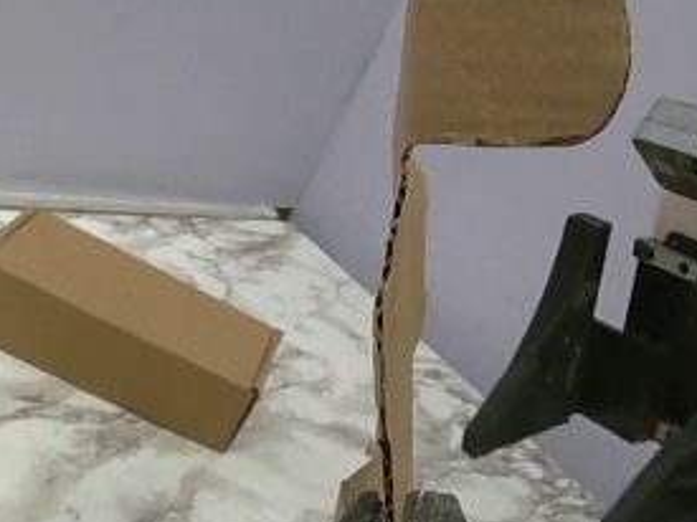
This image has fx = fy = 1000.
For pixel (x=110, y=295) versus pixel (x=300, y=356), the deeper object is pixel (x=300, y=356).
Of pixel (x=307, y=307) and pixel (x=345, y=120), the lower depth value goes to pixel (x=307, y=307).
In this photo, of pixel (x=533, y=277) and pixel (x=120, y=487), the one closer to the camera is pixel (x=120, y=487).
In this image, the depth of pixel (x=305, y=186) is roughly 1073 mm.
